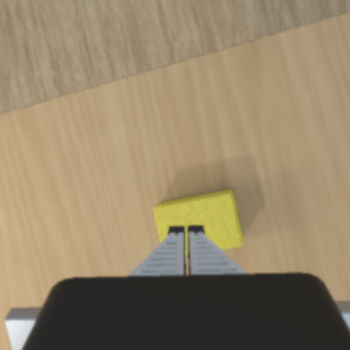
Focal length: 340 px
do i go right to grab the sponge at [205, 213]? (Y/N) Y
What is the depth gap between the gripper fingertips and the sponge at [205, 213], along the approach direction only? Something like 197 millimeters.
